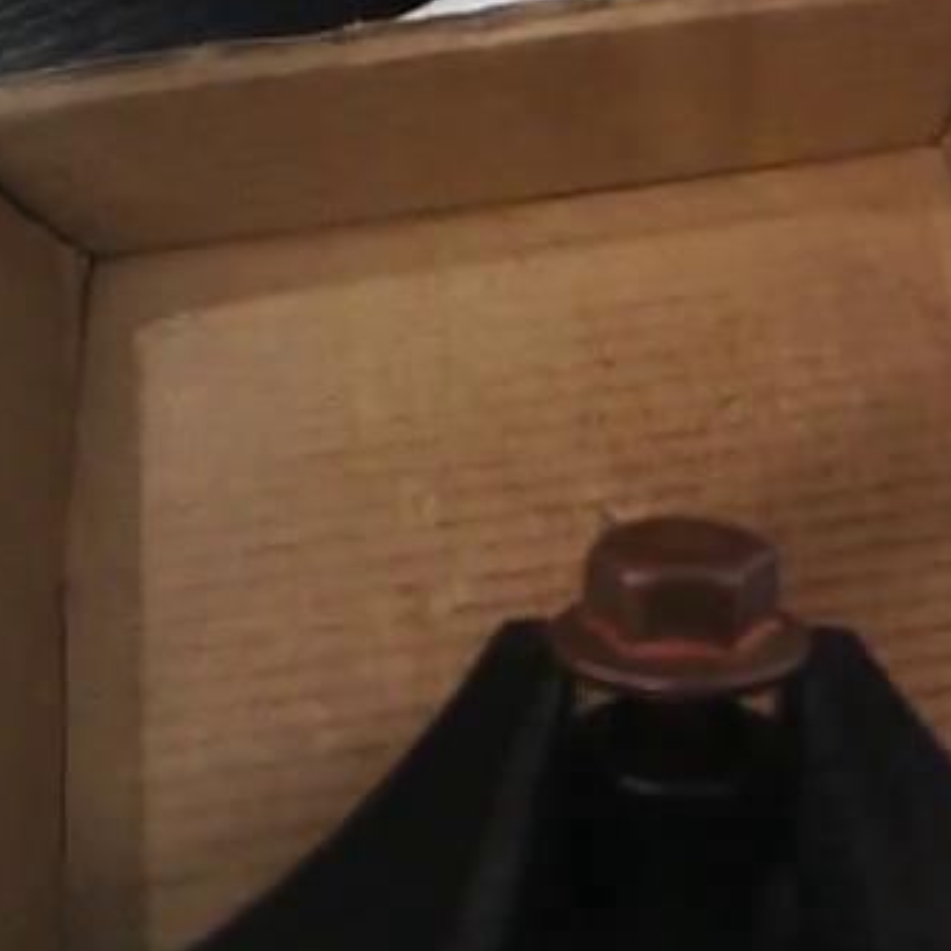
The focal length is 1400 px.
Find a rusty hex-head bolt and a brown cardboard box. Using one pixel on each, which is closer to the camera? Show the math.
Rusty hex-head bolt: at (677, 620), depth: about 10.4 cm
Brown cardboard box: at (285, 350), depth: about 21.2 cm
Comparison: 10.4 < 21.2
Closer to the camera: rusty hex-head bolt
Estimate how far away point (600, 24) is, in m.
0.19
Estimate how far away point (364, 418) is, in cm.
20.8
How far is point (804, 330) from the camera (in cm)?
21.3
